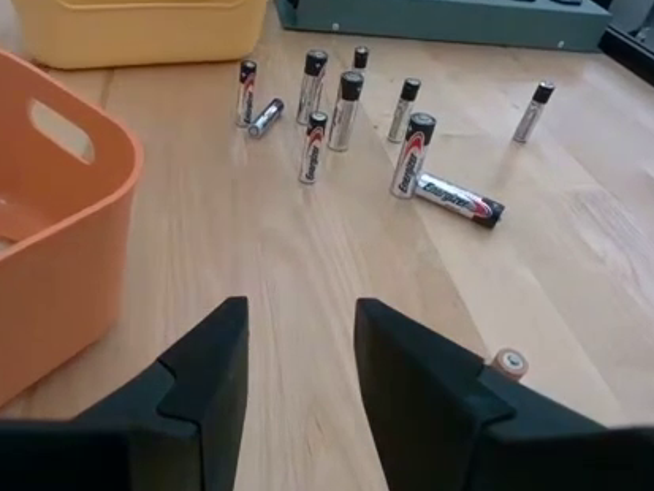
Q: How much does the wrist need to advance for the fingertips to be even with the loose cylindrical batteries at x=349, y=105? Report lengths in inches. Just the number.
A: 9.0
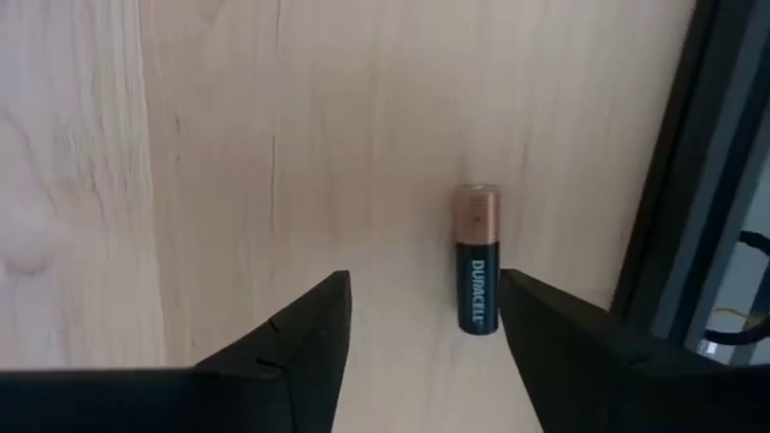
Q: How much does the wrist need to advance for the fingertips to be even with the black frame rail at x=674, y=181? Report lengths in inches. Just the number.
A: 0.9
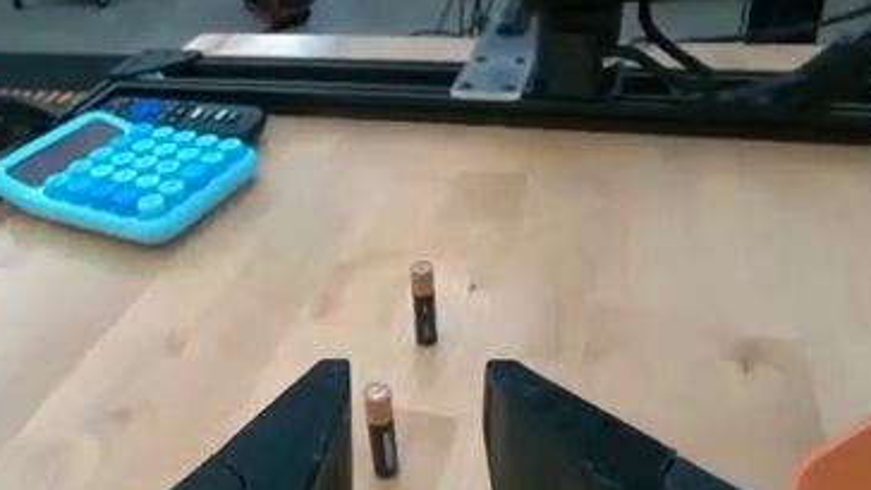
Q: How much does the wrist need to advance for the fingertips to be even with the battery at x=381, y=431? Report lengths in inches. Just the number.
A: 6.2
